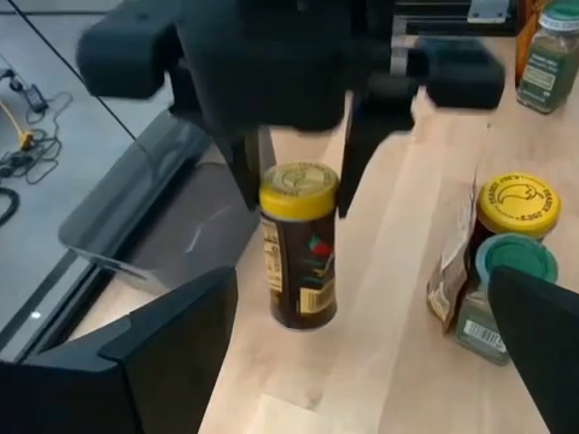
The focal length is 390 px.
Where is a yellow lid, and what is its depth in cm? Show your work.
Pixel: (299, 185)
Endpoints: (259, 191), (334, 191)
Size in pixels = 334 - 259 = 75 px
Actual size: about 4.2 cm
Depth = focal length * actual size / size in pixels = 390 * 4.2 / 75 = 21.8 cm
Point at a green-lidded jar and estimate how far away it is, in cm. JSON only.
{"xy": [513, 251], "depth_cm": 22.7}
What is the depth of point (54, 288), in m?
1.517
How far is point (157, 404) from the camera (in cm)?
6.8
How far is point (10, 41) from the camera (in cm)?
312.8
